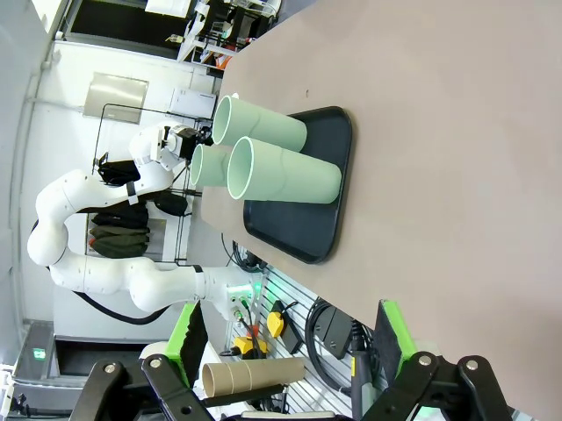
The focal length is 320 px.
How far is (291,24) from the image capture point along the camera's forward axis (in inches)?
26.43

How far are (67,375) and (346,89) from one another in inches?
219.30

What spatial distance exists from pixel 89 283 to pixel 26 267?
4.085m

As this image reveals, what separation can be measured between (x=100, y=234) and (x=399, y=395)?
13.781 ft

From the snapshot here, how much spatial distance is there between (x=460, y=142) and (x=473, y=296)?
170 millimetres

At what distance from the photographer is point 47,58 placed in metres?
3.064

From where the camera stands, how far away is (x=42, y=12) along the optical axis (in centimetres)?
267.1

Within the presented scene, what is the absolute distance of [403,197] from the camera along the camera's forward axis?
382mm

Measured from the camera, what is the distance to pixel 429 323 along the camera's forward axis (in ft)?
1.072

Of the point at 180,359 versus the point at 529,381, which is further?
the point at 529,381

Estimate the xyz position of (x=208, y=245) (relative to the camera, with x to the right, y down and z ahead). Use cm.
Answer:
(-89.0, 32.2, 379.4)

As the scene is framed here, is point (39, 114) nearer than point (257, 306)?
No

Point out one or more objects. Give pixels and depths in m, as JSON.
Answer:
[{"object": "cups", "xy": [281, 171], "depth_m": 0.419}, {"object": "tray", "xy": [307, 228], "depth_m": 0.550}]

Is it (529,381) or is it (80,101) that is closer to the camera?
(529,381)

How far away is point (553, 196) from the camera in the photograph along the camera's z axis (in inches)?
8.55

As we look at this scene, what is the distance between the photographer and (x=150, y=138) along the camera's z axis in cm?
75.2

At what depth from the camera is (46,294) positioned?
3626 millimetres

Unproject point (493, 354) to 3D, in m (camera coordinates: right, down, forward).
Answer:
(0.214, 0.138, 0.252)
